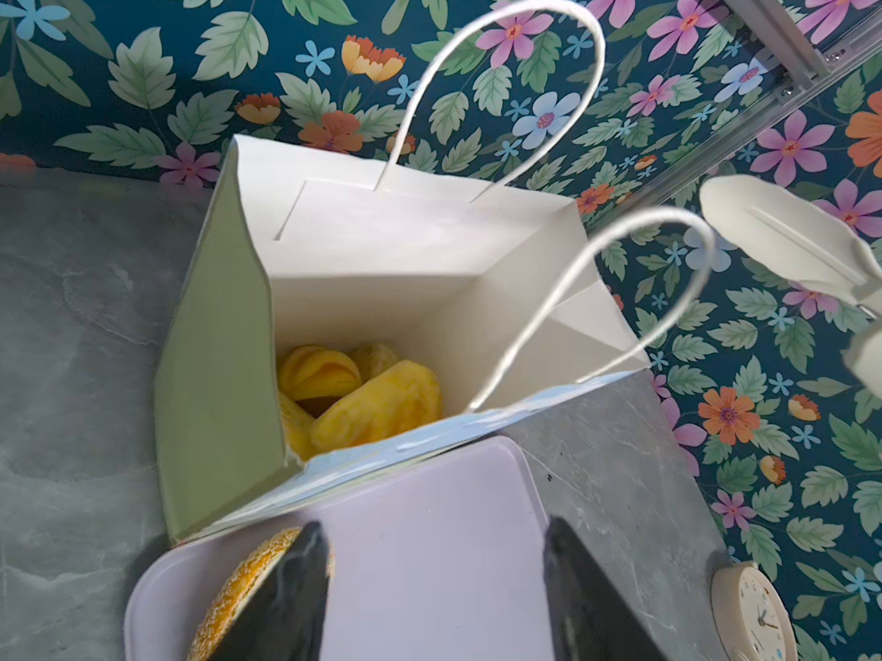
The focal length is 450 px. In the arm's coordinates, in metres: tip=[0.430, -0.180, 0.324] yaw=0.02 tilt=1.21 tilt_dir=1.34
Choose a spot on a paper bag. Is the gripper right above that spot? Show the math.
Paper bag: at (413, 234)
Where the gripper would land: (179, 630)
Error right in the picture ≈ 0.034 m
Error up in the picture ≈ 0.166 m
Picture right, in the arm's axes = (cos(yaw), sin(yaw)) = (cos(0.02), sin(0.02)) = (1.000, 0.020)
Picture up, in the arm's axes = (-sin(yaw), cos(yaw)) = (-0.020, 1.000)
Move = error right × picture right + error up × picture up = 0.034 × (1.000, 0.020) + 0.166 × (-0.020, 1.000) = (0.031, 0.167) m
Goal = tip + move = (0.430, -0.180) + (0.031, 0.167) = (0.461, -0.013) m
Length of the move = √(0.031² + 0.167²) = 0.170 m
Lined up (within 0.02 m)? 0.170 ≥ 0.02, so no
